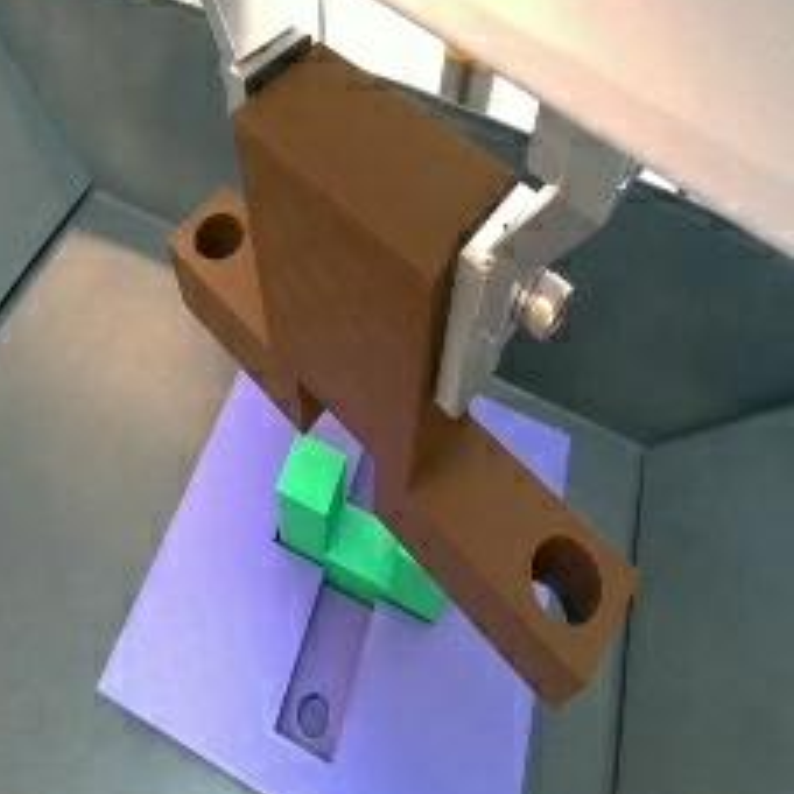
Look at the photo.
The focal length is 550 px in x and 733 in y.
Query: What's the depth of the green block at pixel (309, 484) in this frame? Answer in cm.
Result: 29.8 centimetres
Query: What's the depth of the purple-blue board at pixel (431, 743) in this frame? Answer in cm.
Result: 29.7 centimetres
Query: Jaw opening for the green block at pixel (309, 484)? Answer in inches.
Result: 1.3 inches
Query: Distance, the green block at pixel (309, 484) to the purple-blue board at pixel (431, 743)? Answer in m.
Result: 0.126 metres
